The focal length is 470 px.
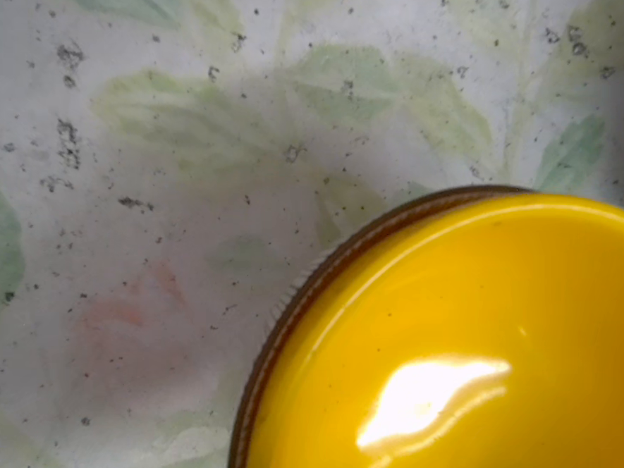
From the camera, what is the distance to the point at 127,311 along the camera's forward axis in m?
0.14

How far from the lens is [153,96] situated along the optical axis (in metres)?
0.14

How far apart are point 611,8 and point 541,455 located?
154 millimetres

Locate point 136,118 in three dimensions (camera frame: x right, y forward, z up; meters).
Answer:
(-0.050, 0.134, 0.031)

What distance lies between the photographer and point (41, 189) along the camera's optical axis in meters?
0.13

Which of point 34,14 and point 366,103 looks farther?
point 366,103

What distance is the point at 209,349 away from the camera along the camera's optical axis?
0.15 metres

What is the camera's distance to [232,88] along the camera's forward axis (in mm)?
142

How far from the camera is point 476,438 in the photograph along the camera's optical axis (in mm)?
125

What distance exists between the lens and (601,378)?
4.62 inches

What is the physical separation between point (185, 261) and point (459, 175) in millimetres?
98

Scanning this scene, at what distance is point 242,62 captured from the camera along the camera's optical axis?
14.3cm

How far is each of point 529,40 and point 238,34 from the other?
0.342 ft

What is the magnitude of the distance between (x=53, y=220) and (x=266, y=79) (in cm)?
7.2

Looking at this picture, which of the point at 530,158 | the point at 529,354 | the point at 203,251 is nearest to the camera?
the point at 529,354

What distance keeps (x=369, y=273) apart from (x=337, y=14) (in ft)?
0.33

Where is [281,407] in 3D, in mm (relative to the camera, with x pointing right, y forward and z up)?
(-5, 78, -27)

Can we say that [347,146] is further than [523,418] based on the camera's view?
Yes

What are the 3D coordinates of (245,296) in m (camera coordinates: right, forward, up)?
(-0.022, 0.148, -0.018)

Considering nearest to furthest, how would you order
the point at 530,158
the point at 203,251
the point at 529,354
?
the point at 529,354 < the point at 203,251 < the point at 530,158

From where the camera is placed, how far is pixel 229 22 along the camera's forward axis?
0.14 m

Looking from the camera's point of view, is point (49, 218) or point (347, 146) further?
point (347, 146)
